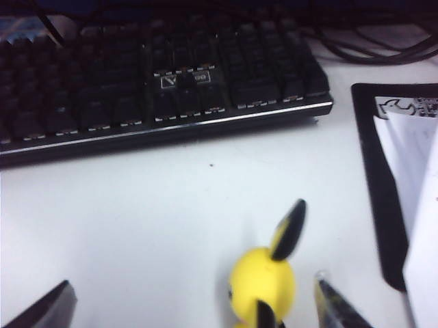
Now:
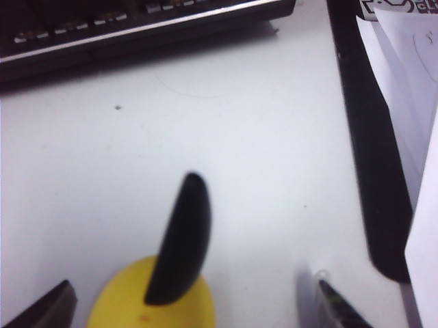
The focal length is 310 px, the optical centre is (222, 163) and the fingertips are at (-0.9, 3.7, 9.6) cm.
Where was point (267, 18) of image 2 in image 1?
[313, 115]
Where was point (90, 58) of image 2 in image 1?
[197, 133]
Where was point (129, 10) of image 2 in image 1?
[226, 106]
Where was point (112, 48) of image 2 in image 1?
[213, 128]
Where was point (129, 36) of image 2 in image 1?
[227, 122]
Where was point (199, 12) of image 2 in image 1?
[270, 110]
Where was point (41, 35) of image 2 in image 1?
[171, 118]
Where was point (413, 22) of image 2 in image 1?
[414, 122]
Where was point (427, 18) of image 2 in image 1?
[425, 120]
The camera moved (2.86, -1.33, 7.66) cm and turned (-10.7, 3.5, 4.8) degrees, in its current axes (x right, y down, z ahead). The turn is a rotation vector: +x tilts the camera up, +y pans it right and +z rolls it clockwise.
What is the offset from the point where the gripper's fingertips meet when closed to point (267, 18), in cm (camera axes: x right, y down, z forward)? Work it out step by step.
In image 1: (313, 115)
Lens distortion: small
With the camera's turn undone = (313, 115) rotated by (10.7, -3.5, -4.8) degrees = (290, 47)
Disparity in y = 47 - 18 = 29 px
Pixels from centre = 47 - 163 = -116 px
Depth = (focal length * move down - pixels from centre * move ahead) / disparity = (310 * (-1.33) - (-116) * 7.66) / 29 = (-412.3 - (-888.56)) / 29 = 476.26 / 29 = 16.4 cm
Right of the camera = (x - centre x) * depth / focal length = (267 - 222) * 16.4 / 310 = 2.4 cm
Down from the camera = (y - centre y) * depth / focal length = (18 - 163) * 16.4 / 310 = -7.7 cm
From the fingertips = (right, down, depth) - fingertips = (2.4, -7.7, 16.4) - (-0.9, 3.7, 9.6) = (3.3, -11.4, 6.8) cm
Between the fingers? no
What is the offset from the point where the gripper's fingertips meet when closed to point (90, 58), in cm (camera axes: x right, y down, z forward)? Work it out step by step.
In image 1: (197, 133)
Lens distortion: small
With the camera's turn undone = (197, 133) rotated by (10.7, -3.5, -4.8) degrees = (171, 76)
Disparity in x = 171 - 90 = 81 px
Pixels from centre = 171 - 222 = -51 px
Depth = (focal length * move right - pixels from centre * move ahead) / disparity = (310 * 2.86 - (-51) * 7.66) / 81 = (886.6 - (-390.66)) / 81 = 1277.26 / 81 = 15.8 cm
Right of the camera = (x - centre x) * depth / focal length = (90 - 222) * 15.8 / 310 = -6.7 cm
Down from the camera = (y - centre y) * depth / focal length = (58 - 163) * 15.8 / 310 = -5.4 cm
From the fingertips = (right, down, depth) - fingertips = (-6.7, -5.4, 15.8) - (-0.9, 3.7, 9.6) = (-5.8, -9.1, 6.2) cm
Between the fingers? no
